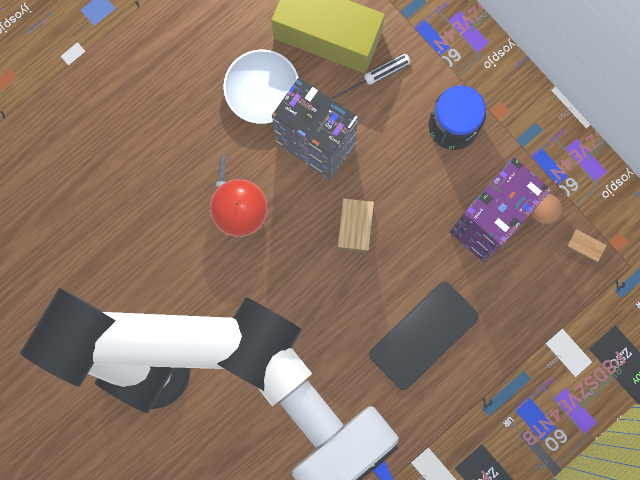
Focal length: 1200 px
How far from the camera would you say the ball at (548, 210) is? Its depth is about 5.4 ft.
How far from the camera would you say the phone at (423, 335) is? Its depth is about 5.5 ft.
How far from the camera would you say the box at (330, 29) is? Its depth is about 5.4 ft.
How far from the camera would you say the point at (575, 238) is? Its depth is about 5.5 ft.
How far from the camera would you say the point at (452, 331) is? Its depth is about 5.5 ft.
